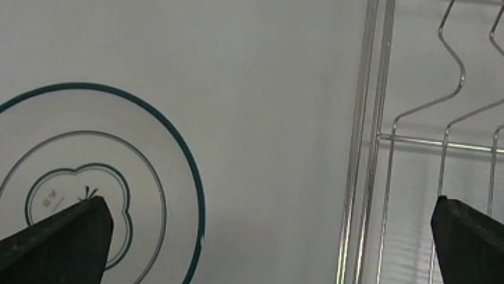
Which side would I find the teal-rimmed plate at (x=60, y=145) on relative to my fingers, left or right?
left

